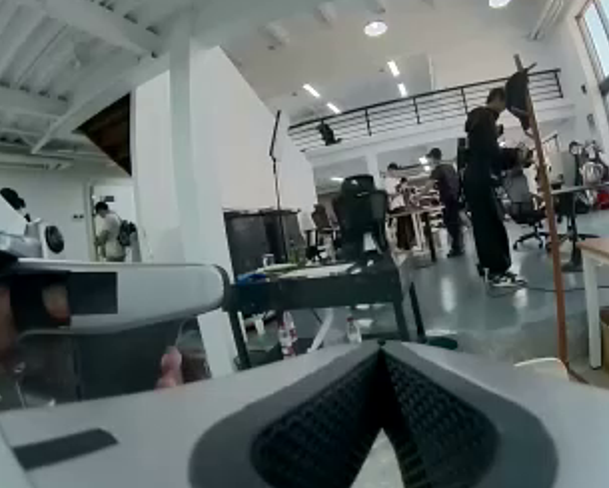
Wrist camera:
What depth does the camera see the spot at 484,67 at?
512.0 centimetres
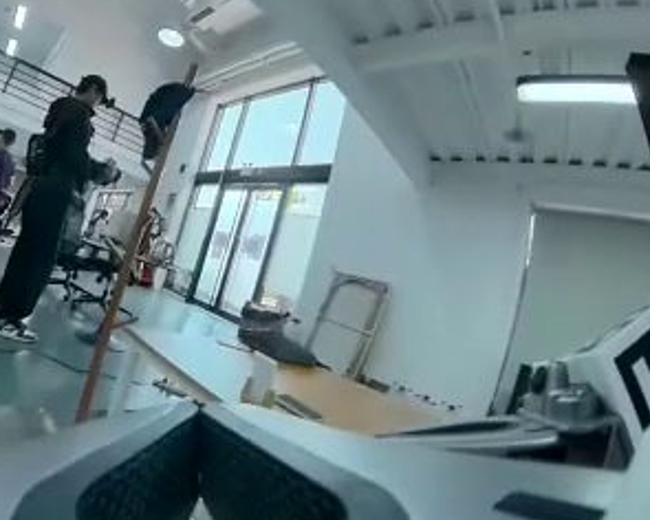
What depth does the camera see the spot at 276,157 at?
539.7 centimetres
